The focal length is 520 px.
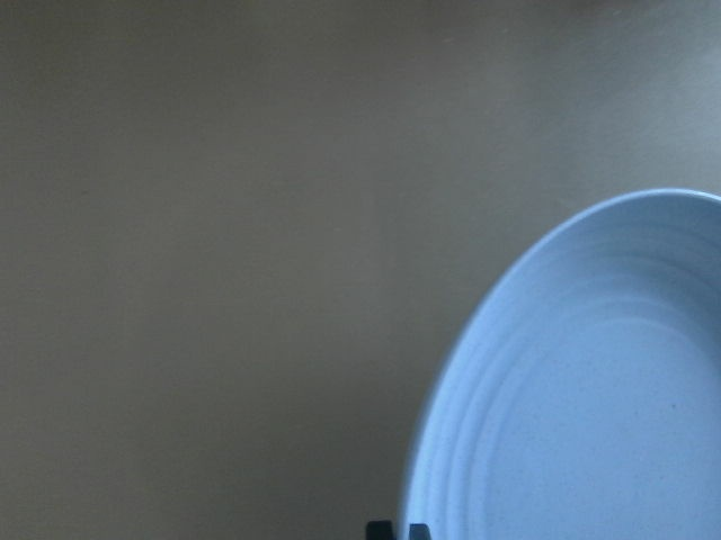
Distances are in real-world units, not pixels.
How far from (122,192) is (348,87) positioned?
101mm

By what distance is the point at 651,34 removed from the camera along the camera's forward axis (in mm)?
247

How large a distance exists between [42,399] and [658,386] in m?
0.232

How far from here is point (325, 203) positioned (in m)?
0.217

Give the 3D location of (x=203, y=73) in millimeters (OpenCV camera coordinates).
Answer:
(-64, -81, 212)

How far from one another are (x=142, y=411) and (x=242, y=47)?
0.493ft

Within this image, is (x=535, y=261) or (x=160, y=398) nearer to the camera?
(x=535, y=261)

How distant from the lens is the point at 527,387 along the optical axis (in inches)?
7.27

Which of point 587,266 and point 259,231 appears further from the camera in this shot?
point 259,231

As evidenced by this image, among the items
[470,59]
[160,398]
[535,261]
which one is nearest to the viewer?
[535,261]

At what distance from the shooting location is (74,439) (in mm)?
194

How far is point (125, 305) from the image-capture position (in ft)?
0.659

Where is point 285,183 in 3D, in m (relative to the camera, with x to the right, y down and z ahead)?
(-0.031, -0.037, 0.214)

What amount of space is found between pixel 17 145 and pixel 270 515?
171 mm

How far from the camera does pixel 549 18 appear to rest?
23.9 centimetres

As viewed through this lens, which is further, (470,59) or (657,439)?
(470,59)

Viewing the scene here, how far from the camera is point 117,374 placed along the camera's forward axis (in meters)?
0.198

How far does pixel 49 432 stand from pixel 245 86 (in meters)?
0.153

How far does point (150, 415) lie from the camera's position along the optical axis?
19.9 cm

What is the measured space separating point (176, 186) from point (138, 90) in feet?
0.134

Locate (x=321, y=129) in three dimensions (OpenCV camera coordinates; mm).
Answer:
(-16, -60, 218)

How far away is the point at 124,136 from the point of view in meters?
0.205

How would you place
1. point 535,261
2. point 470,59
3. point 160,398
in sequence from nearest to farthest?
point 535,261 → point 160,398 → point 470,59
